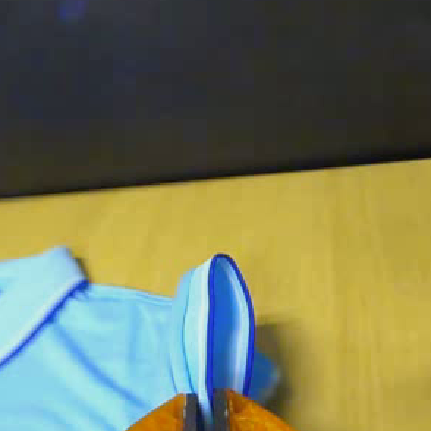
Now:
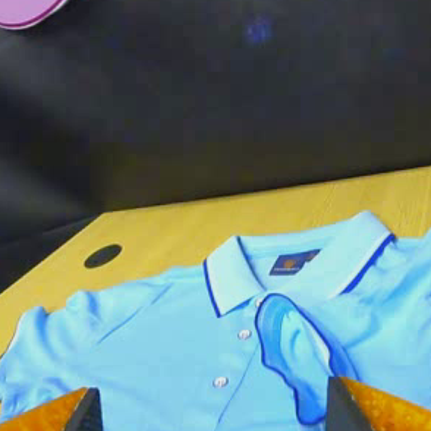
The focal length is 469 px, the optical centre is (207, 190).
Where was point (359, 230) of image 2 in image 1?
[47, 270]
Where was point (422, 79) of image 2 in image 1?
[142, 82]
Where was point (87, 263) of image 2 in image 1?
out of view
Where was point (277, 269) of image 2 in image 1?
out of view
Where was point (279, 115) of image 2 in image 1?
out of view
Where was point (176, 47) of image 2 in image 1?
out of view
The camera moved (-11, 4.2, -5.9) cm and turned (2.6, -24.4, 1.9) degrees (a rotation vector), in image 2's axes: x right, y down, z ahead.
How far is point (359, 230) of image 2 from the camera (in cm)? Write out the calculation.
Same point in image 1: (47, 270)
Lens distortion: too large to triangulate
Depth by eye ≈ 40.0 cm
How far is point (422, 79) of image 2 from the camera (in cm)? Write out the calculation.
Same point in image 1: (142, 82)
Lens distortion: too large to triangulate
Depth by eye ≈ 41.0 cm
